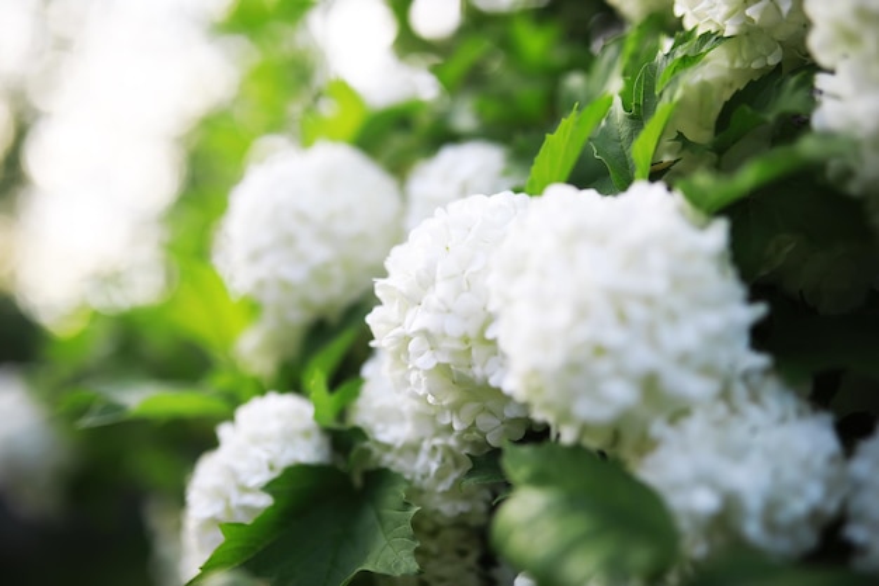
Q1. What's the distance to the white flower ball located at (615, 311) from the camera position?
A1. 29.3 cm

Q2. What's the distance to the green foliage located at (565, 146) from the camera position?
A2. 36.4 cm

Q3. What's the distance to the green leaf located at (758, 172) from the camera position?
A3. 29.0 cm

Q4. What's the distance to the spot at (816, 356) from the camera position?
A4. 31.3 cm

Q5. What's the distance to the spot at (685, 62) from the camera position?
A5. 35.0 cm

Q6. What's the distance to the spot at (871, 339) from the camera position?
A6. 31.6 cm

